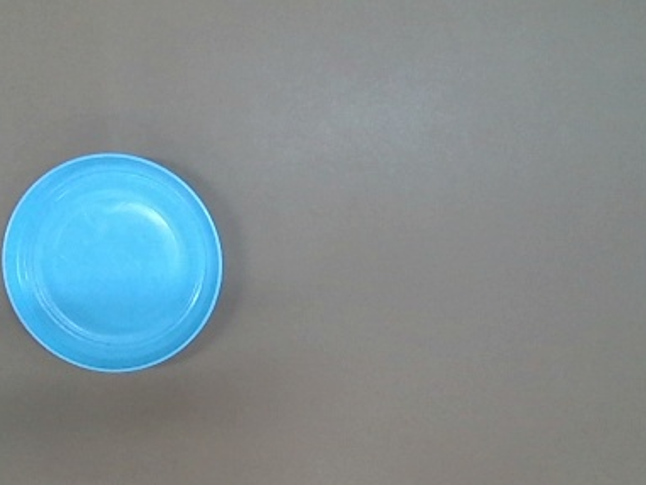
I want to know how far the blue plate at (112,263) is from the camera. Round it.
Around 23 inches
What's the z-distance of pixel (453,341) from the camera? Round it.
Around 25 inches
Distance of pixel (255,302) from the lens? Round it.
Around 24 inches
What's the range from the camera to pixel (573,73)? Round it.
Around 25 inches
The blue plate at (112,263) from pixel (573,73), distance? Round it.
Around 18 inches
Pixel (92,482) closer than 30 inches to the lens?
Yes
